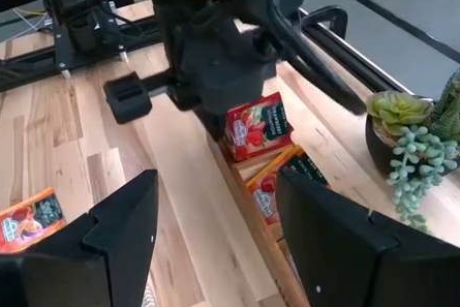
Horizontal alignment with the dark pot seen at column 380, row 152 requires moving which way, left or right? Right.
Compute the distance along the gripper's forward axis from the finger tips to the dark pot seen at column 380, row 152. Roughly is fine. 223 mm from the fingertips.
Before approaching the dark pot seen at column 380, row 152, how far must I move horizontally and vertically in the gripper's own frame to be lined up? You'd move 189 mm right and 97 mm down.
